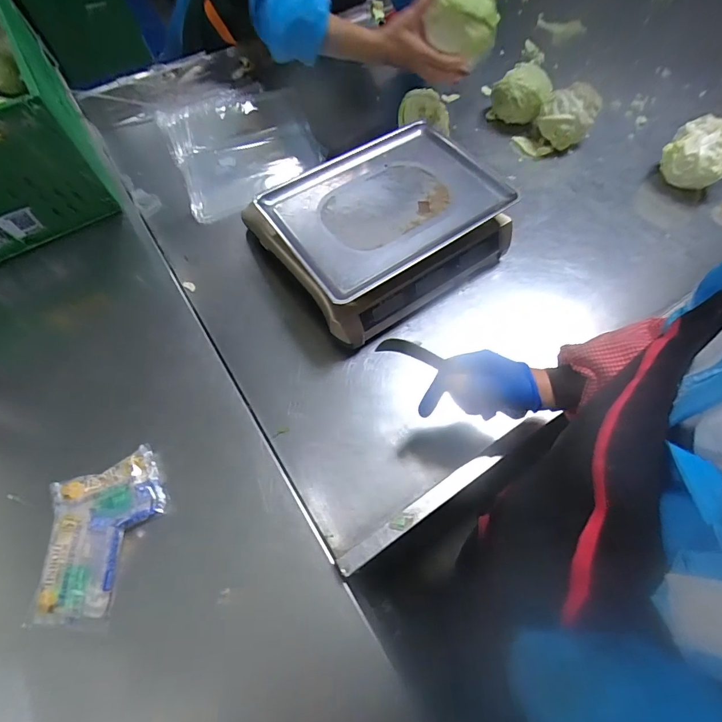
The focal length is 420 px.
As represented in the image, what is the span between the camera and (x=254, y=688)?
46.8 cm

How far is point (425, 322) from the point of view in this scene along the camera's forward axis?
2.162 ft

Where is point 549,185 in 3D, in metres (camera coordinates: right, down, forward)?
(0.347, -0.325, 0.748)

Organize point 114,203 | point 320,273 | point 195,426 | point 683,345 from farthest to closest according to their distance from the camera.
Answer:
point 114,203 > point 195,426 > point 320,273 > point 683,345

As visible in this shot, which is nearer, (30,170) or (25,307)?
(30,170)

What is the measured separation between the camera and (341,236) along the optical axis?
59.2 cm

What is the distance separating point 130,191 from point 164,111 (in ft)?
0.759

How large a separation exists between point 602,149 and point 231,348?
0.766 metres

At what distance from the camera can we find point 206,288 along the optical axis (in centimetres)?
70.0

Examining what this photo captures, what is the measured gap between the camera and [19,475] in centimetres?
84.5

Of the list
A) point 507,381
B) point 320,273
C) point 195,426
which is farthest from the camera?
point 195,426

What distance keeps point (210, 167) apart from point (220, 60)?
324 millimetres

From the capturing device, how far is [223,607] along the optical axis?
0.500 metres

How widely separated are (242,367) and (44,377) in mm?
493

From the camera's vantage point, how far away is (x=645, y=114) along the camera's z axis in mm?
786

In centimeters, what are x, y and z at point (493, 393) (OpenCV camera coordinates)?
(15.0, 3.5, 47.2)

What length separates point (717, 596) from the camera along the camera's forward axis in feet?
0.495

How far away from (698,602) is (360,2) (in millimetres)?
1050

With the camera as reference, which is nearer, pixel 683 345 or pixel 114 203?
pixel 683 345

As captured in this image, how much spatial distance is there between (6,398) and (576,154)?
117.8 centimetres

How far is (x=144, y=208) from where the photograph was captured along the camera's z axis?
0.764m

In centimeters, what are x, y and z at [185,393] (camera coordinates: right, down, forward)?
(-26.4, 4.8, 63.5)
